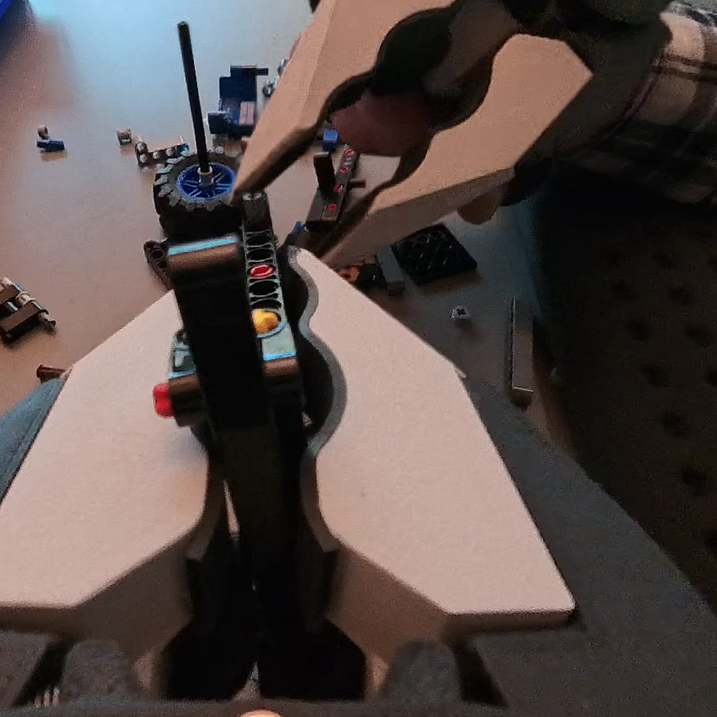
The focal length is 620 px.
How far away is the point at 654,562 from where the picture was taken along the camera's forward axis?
0.248 feet

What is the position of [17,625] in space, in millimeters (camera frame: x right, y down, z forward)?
(-35, 27, 60)

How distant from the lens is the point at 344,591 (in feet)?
0.239

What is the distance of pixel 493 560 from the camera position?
0.073m

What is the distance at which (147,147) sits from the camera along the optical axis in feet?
1.115

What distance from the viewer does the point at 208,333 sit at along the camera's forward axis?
0.223 feet

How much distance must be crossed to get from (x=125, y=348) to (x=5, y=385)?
191 millimetres

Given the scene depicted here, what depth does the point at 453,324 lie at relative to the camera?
288 mm

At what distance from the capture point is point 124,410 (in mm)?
85

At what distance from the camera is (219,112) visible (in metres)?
0.354

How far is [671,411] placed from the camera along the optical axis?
24.2 centimetres

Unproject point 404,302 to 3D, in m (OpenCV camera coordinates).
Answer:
(0.017, -0.028, 0.294)

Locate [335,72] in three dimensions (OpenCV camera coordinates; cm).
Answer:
(-0.8, -7.5, 15.8)
